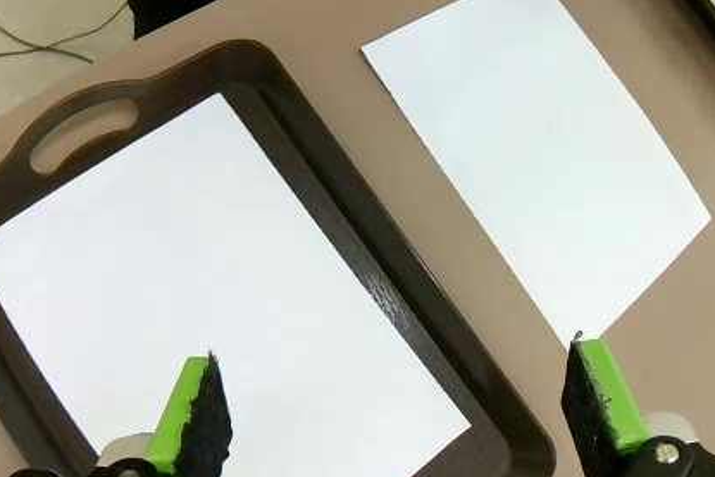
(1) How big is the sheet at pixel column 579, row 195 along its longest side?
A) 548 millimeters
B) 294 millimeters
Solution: B
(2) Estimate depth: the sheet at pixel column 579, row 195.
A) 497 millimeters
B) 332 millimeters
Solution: A
